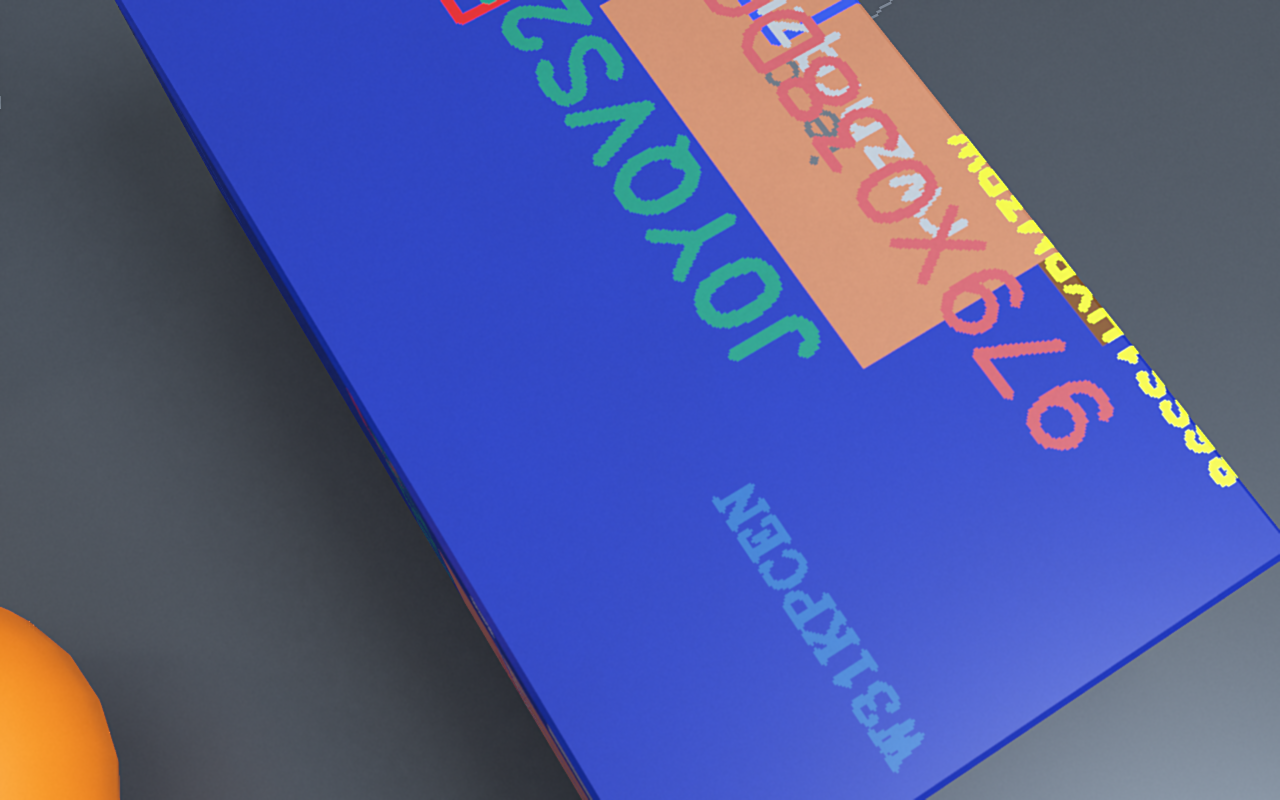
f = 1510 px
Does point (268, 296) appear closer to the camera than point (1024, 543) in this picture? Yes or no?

No

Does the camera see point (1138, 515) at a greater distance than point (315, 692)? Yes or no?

No

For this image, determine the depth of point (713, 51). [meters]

0.217m

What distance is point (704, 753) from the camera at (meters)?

0.183m

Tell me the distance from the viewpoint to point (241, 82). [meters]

0.215m

